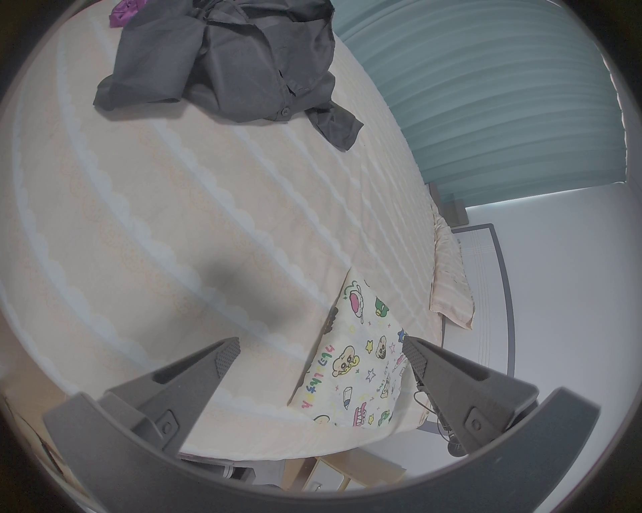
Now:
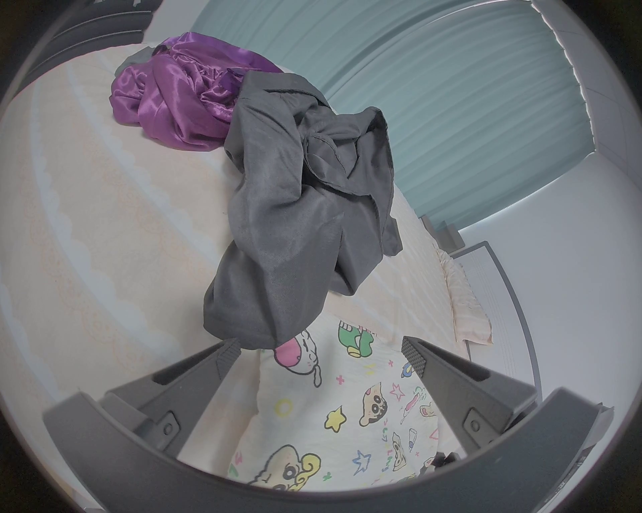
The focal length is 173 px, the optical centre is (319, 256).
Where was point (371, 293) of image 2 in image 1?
[277, 148]
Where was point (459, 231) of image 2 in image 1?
[467, 209]
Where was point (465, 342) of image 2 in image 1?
[441, 316]
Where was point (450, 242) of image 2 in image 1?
[454, 217]
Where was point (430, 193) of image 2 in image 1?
[442, 158]
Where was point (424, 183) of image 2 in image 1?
[437, 145]
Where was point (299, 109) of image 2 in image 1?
out of view
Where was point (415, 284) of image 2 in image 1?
[376, 201]
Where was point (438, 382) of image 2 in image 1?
on the gripper
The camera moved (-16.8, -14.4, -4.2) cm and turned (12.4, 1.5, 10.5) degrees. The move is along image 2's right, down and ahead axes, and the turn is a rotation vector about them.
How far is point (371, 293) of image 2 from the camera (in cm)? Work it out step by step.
Match in image 1: (277, 148)
Lens distortion: too large to triangulate
Depth ≈ 27.1 cm
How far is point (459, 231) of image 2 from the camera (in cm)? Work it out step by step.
Match in image 1: (467, 209)
Lens distortion: too large to triangulate
Depth ≈ 148.4 cm
